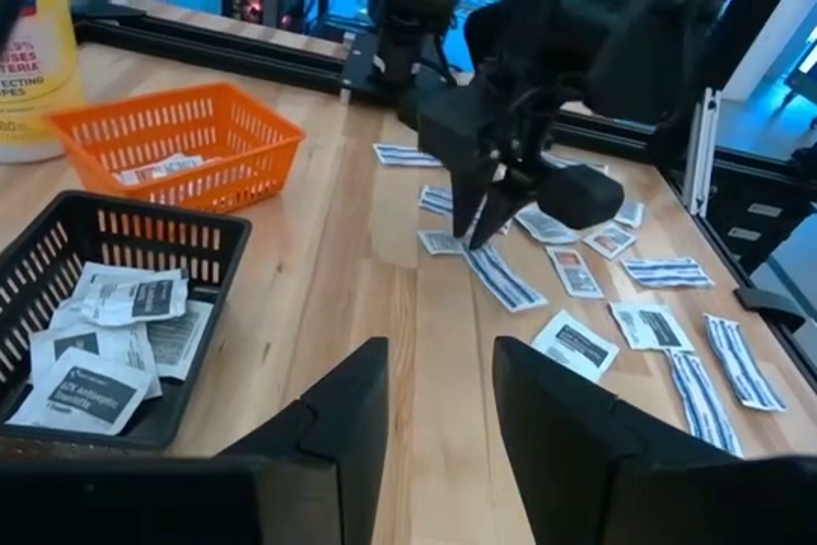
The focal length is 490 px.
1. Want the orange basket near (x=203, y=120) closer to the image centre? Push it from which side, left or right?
left
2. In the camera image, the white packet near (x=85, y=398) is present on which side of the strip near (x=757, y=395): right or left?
left
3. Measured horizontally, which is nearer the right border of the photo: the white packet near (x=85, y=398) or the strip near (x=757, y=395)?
the strip
